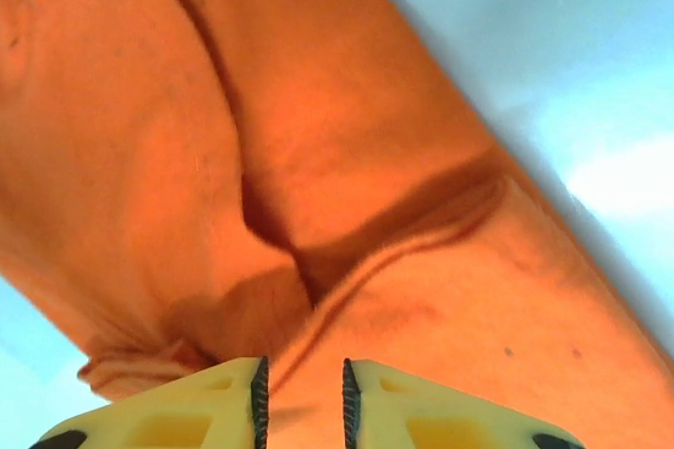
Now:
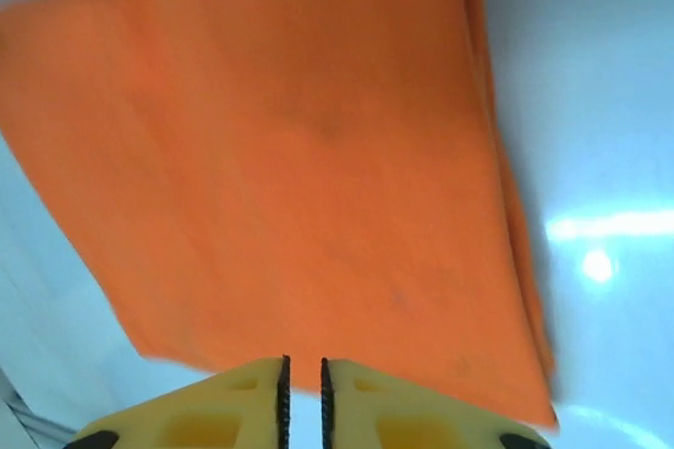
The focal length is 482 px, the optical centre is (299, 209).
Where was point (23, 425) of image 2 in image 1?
out of view
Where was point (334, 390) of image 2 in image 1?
on the gripper
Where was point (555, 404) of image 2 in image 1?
out of view
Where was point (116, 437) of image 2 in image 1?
on the gripper
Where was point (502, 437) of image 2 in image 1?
on the gripper
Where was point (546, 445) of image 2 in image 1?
on the gripper
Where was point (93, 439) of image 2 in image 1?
on the gripper
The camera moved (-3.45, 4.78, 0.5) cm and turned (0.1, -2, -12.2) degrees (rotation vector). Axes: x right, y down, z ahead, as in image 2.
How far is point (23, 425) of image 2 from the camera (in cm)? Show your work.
Same point in image 1: out of view, so can't triangulate
Depth ≈ 65.8 cm
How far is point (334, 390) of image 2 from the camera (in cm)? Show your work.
Same point in image 1: it moves with the camera, so can't triangulate
Depth ≈ 7.7 cm
